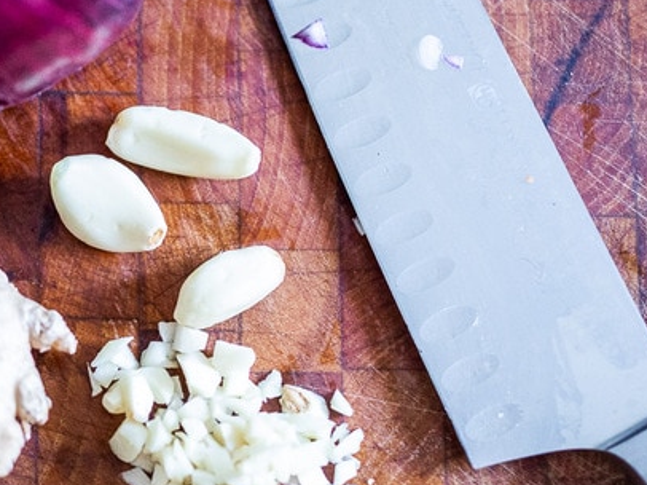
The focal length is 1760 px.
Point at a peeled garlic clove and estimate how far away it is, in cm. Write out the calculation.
Position in the image: (182, 144)
Endpoints: (110, 128), (260, 160)
Size in the image = sqrt((260 - 110)^2 + (160 - 128)^2) = 153 px
True size ≈ 3.4 cm
Depth = focal length * true size / size in the image = 1760 * 3.4 / 153 = 39.1 cm
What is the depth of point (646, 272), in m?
0.394
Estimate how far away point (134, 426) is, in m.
0.385
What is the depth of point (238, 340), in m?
0.393
